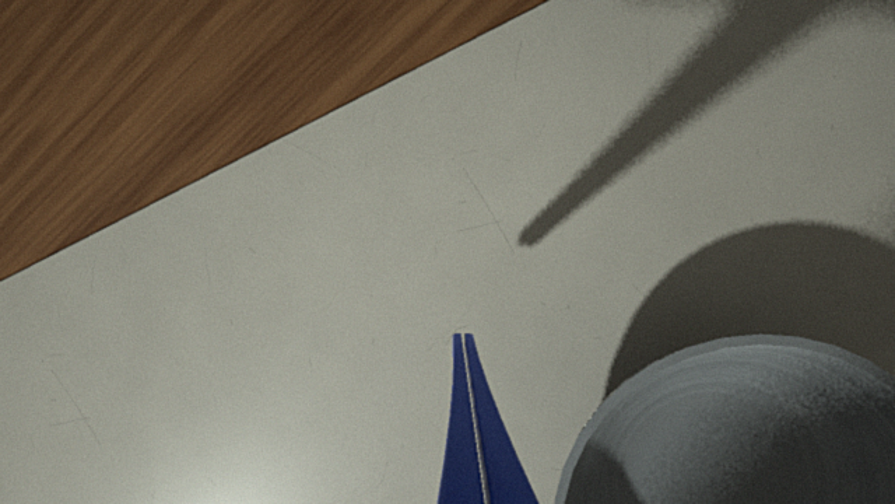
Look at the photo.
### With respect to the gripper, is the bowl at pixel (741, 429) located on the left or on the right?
right

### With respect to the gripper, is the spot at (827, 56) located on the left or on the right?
right

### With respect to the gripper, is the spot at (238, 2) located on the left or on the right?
left

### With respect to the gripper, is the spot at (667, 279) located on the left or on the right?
right

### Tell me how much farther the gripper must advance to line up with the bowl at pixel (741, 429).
~1.0 centimetres

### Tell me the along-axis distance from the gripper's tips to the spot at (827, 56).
~3.5 centimetres

